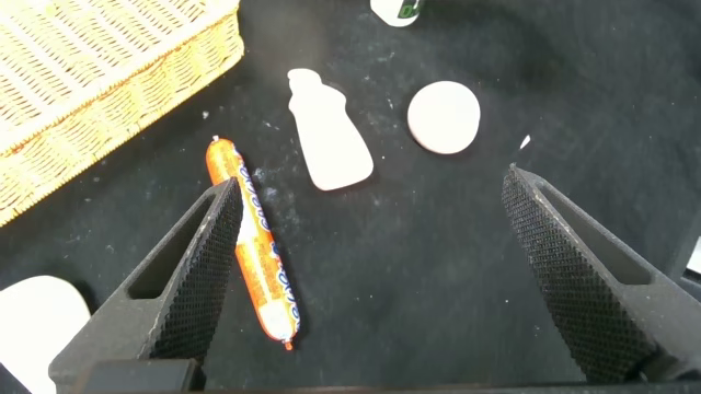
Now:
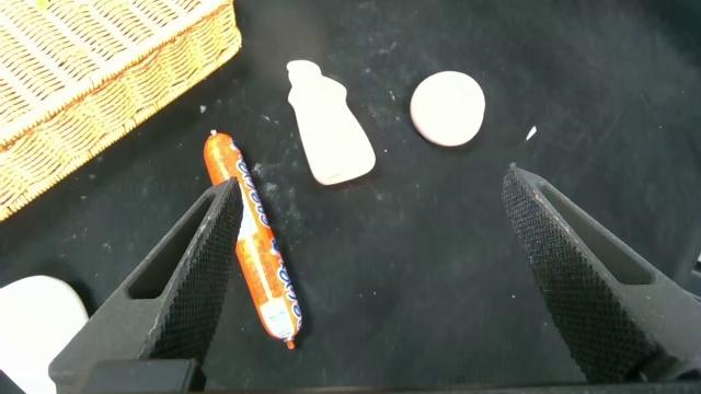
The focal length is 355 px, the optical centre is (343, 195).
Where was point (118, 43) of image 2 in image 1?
[124, 50]
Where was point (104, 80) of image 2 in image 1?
[111, 86]
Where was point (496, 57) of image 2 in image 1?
[492, 67]
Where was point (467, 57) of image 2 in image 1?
[463, 67]
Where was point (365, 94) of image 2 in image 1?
[364, 102]
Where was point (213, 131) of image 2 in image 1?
[215, 137]
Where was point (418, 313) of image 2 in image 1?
[414, 316]
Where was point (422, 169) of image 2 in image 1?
[418, 175]
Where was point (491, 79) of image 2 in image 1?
[486, 89]
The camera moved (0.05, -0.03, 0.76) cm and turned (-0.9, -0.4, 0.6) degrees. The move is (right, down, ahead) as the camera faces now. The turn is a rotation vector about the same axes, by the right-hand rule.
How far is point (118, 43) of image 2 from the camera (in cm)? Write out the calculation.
Match in image 1: (124, 50)
Lens distortion: small
Corrected for the turn = (124, 50) rotated by (0.9, 0.4, -0.6) degrees = (124, 46)
Disparity in x = 124 - 118 = 6 px, too small to triangulate
Estimated depth ≈ 31.1 cm
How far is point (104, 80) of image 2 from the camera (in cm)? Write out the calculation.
Match in image 1: (111, 86)
Lens distortion: small
Corrected for the turn = (111, 86) rotated by (0.9, 0.4, -0.6) degrees = (112, 83)
Disparity in x = 112 - 104 = 8 px, too small to triangulate
Estimated depth ≈ 23.7 cm
